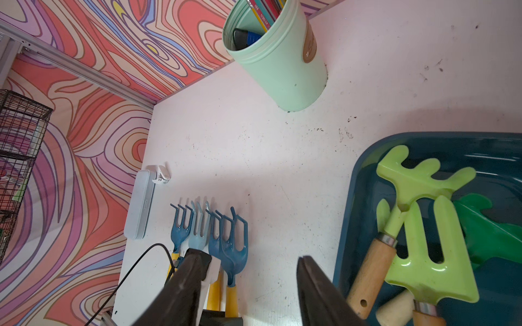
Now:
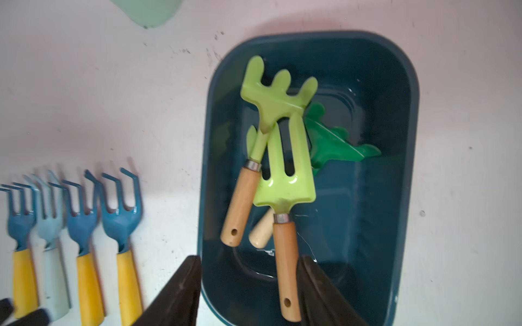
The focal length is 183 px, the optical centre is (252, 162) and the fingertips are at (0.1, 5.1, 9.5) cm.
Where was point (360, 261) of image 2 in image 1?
out of view
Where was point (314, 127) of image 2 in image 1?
[469, 215]
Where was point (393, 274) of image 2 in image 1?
out of view
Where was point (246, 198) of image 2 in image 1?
[379, 271]
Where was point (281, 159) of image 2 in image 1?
[423, 241]
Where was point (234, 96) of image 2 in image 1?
[369, 171]
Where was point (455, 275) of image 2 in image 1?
out of view
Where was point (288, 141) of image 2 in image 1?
[432, 223]
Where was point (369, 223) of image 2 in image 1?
out of view
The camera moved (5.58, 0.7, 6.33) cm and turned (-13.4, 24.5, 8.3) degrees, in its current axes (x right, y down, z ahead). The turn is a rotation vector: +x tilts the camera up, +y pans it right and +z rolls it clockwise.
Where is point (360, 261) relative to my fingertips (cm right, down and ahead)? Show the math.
In image 1: out of view, so can't triangulate
Estimated depth ≈ 19.1 cm
Right of the camera ≈ 11.3 cm
Down from the camera ≈ 9.6 cm
From the fingertips = (right, down, depth) - fingertips = (11.3, 9.6, 19.1) - (0.1, 5.1, 9.5) = (11.2, 4.5, 9.6) cm
Would the fingertips close on that exact spot? no
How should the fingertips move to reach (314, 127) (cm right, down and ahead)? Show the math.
In image 1: (469, 215)
Lens distortion: small
Corrected for the turn = (469, 215) rotated by (13.4, -24.5, -8.3) degrees = (338, 144)
Parallax in x = 338 - 314 = 24 px
Pixels from centre = 338 - 252 = 86 px
Depth = (focal length · move right - pixels from centre · move ahead) / parallax = (183 · 5.58 - 86 · 6.33) / 24 = (1021.14 - 544.38) / 24 = 476.76 / 24 = 19.9 cm
Right of the camera ≈ 6.7 cm
Down from the camera ≈ -3.6 cm
From the fingertips = (right, down, depth) - fingertips = (6.7, -3.6, 19.9) - (0.1, 5.1, 9.5) = (6.6, -8.7, 10.4) cm
Would the fingertips close on that exact spot? no
